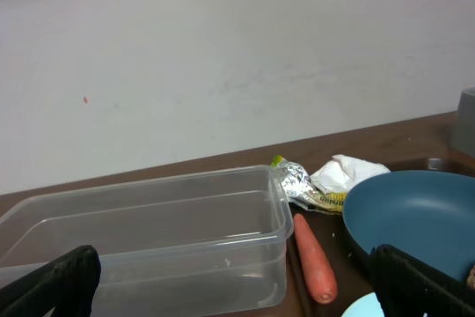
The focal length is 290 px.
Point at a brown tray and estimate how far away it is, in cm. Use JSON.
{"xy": [326, 224], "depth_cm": 37.3}
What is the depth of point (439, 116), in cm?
65.5
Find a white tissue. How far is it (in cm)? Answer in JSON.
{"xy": [346, 171], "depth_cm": 43.4}
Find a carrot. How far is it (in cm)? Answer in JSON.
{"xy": [317, 269], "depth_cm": 28.2}
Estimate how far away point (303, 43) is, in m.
0.563
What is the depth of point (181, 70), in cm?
55.4
